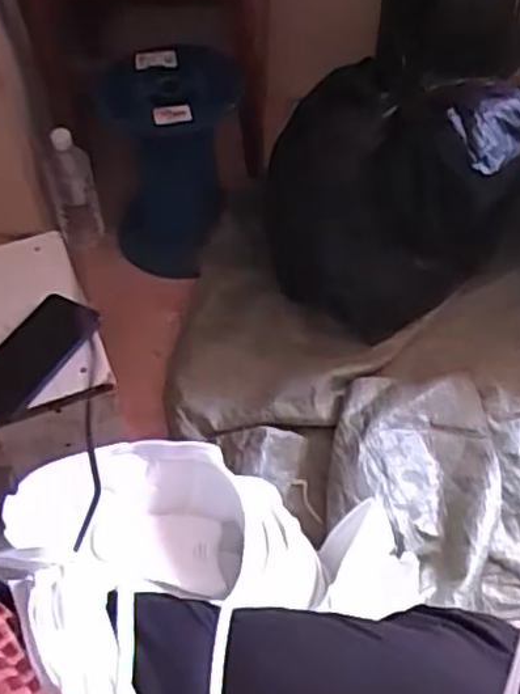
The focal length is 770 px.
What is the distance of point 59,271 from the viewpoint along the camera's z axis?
3.059 ft

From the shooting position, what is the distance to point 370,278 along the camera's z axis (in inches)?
42.68

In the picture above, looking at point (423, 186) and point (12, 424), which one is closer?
point (12, 424)

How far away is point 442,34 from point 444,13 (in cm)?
3.6

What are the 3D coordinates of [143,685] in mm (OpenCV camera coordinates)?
(-60, 175, 401)

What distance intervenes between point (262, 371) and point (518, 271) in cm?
50.7

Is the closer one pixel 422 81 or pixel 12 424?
pixel 12 424

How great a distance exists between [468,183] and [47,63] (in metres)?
0.58

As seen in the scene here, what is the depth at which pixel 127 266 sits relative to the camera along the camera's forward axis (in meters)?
1.17

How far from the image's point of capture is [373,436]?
0.98 m

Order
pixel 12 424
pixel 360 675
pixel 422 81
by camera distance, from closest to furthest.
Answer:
1. pixel 360 675
2. pixel 12 424
3. pixel 422 81

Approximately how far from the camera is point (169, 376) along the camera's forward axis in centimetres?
107.5

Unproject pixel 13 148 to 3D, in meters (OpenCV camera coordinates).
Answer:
(-0.357, -0.288, 1.108)

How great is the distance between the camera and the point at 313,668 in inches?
16.97

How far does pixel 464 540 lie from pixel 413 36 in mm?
812

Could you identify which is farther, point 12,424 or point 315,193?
point 315,193

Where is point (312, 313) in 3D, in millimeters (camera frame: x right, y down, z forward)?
(74, -48, 1105)

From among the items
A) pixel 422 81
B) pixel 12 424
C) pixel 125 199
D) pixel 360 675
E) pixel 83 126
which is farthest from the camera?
pixel 125 199

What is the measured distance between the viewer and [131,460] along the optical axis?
28.18 inches

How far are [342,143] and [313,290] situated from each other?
0.20 meters

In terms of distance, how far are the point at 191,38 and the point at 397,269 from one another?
45.0 cm

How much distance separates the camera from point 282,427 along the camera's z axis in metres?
1.02

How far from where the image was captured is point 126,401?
1122mm
